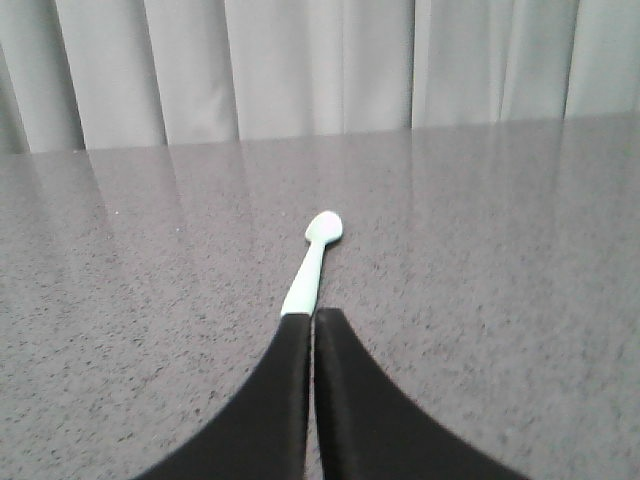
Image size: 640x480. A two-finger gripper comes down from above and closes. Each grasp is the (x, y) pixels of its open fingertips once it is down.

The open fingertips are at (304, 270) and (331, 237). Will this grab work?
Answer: No

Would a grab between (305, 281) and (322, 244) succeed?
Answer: No

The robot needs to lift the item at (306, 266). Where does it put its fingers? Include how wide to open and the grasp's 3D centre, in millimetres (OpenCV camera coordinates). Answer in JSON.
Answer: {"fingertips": [[294, 259], [337, 259]], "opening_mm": 35, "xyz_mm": [7, 32, 404]}

